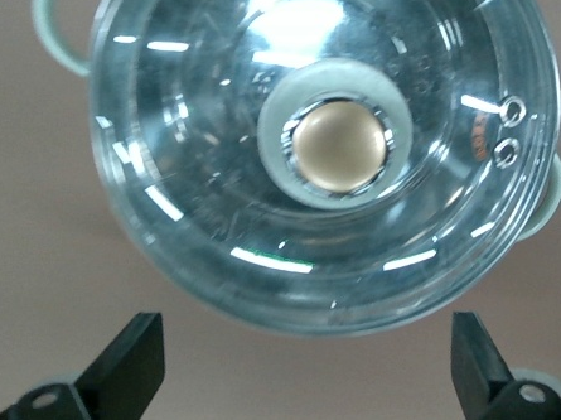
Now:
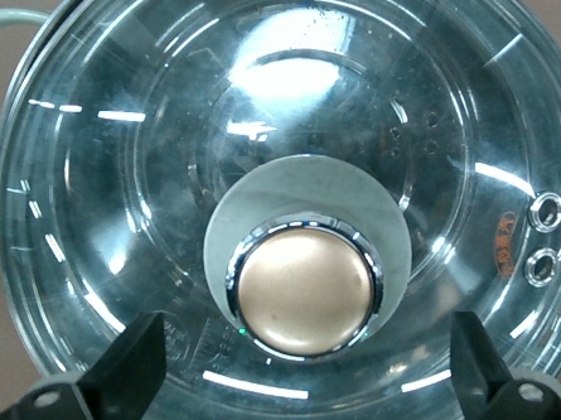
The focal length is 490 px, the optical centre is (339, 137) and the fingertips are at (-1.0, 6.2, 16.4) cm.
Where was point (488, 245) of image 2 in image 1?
[467, 136]
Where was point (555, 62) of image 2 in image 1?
out of view
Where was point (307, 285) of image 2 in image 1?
[341, 141]
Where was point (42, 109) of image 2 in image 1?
[127, 23]
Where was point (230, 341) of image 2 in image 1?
[258, 223]
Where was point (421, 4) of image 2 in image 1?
out of view
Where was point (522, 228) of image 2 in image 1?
[493, 131]
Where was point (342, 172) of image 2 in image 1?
[363, 71]
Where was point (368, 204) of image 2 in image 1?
[383, 95]
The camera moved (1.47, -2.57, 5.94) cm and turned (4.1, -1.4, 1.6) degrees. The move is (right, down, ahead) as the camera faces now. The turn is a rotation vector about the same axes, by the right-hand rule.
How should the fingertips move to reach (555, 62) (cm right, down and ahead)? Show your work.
Match in image 1: out of view, so can't triangulate
Depth ≈ 19.0 cm
Right of the camera = (x - centre x) · depth / focal length = (555 - 339) · 19.0 / 490 = 8.4 cm
Down from the camera = (y - centre y) · depth / focal length = (62 - 137) · 19.0 / 490 = -2.9 cm
Offset = (right, down, depth) - fingertips = (8.4, -2.9, 19.0) - (-1.0, 6.2, 16.4) = (9.4, -9.1, 2.6) cm
Between the fingers? no
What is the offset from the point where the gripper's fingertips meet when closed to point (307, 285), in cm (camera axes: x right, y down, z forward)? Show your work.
Match in image 1: (341, 141)
Lens distortion: small
Without the rotation = (341, 141) rotated by (-4.1, 1.4, -1.6) degrees = (354, 176)
Shift in y = 176 - 285 = -109 px
Pixels from centre = 176 - 137 = 39 px
Depth = (focal length · move down - pixels from centre · move ahead) / shift = (490 · (-2.57) - 39 · 5.94) / (-109) = (-1259.3 - 231.66) / (-109) = -1490.96 / (-109) = 13.7 cm
Right of the camera = (x - centre x) · depth / focal length = (307 - 339) · 13.7 / 490 = -0.9 cm
Down from the camera = (y - centre y) · depth / focal length = (285 - 137) · 13.7 / 490 = 4.1 cm
Offset = (right, down, depth) - fingertips = (-0.9, 4.1, 13.7) - (-1.0, 6.2, 16.4) = (0.1, -2.1, -2.7) cm
Between the fingers? no
